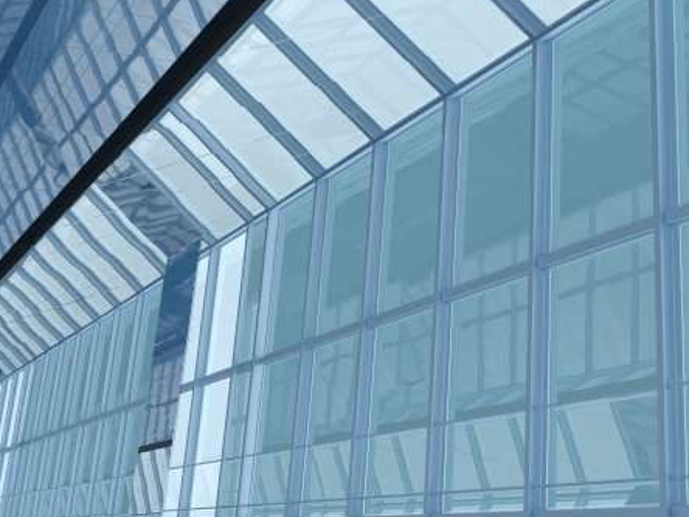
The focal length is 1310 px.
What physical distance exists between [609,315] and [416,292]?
6.19m

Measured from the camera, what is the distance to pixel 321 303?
39.5m

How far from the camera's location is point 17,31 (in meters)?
8.53

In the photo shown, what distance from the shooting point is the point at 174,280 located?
21.9 meters

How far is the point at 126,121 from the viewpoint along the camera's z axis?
10.9 m

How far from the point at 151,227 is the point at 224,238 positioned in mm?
3436

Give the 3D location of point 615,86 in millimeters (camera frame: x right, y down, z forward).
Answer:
(9069, -5841, 45103)

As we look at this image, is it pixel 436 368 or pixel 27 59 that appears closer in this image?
pixel 27 59

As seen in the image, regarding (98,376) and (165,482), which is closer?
(165,482)

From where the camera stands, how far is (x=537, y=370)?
42.3 ft

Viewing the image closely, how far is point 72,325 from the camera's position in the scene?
99.3 feet

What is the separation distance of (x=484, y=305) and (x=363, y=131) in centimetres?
2405

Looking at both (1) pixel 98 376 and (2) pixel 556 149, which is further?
(1) pixel 98 376

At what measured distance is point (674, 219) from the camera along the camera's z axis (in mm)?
11191

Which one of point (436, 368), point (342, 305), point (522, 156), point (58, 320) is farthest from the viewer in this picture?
point (522, 156)

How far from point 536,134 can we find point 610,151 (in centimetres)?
3136

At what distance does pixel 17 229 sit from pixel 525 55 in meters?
5.78

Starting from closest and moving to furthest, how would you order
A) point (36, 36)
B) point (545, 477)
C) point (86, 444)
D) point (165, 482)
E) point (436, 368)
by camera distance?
point (36, 36)
point (545, 477)
point (436, 368)
point (165, 482)
point (86, 444)

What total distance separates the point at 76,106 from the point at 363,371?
7.34m

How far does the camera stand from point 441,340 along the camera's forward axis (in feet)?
48.7

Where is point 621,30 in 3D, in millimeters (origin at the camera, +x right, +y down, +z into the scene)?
(9582, -7911, 46105)

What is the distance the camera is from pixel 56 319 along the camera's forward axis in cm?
2704

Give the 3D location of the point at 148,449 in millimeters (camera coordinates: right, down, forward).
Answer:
(-3088, 2904, 21333)
